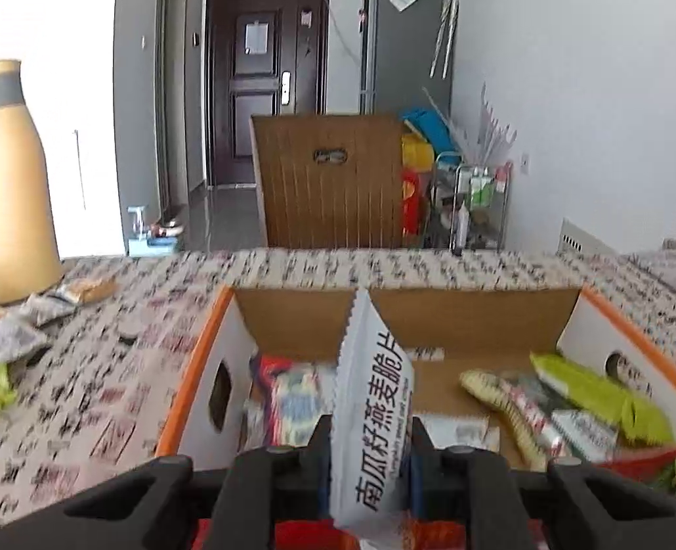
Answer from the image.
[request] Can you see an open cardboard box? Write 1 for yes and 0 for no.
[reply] 1
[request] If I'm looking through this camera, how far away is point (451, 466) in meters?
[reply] ~0.098 meters.
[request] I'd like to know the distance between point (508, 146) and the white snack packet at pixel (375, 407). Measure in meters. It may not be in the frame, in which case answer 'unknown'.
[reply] ~2.157 meters.
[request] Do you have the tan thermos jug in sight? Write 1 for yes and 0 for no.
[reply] 1
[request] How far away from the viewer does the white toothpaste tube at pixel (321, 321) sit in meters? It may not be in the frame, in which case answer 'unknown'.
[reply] unknown
